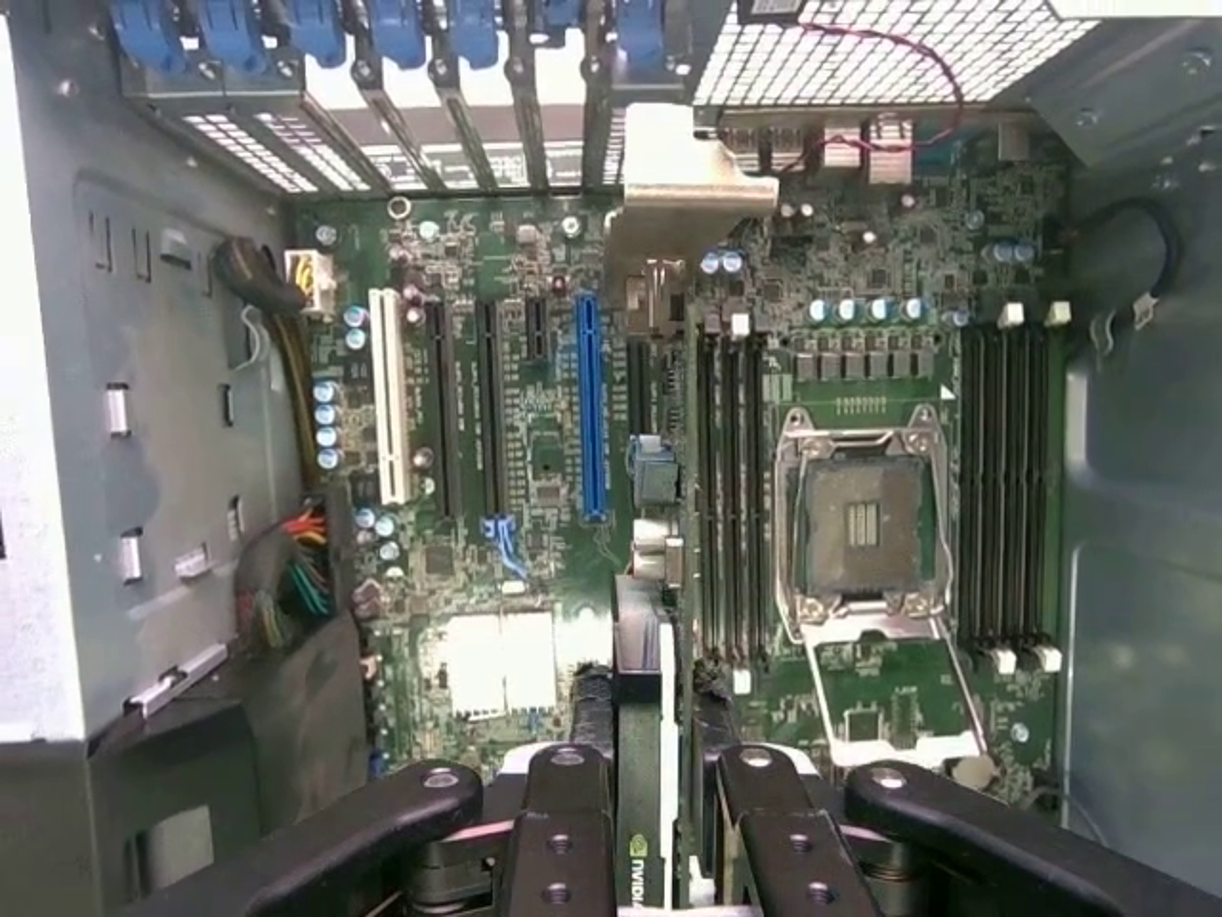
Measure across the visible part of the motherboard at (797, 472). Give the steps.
True span ~ 30.5 cm
Endpoints: (349, 485), (1057, 465)
Apparent span = sqrt((1057 - 349)**2 + (485 - 465)**2) = 708 px
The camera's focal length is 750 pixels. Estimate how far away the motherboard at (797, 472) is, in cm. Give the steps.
Depth = focal length * true span / apparent span = 750 * 30.5 / 708 = 32.3 cm
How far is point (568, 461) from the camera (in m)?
0.319
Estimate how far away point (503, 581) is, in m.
0.322
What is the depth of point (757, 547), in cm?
32.4
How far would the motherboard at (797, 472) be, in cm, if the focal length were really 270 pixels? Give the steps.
Depth = focal length * true span / apparent span = 270 * 30.5 / 708 = 11.6 cm
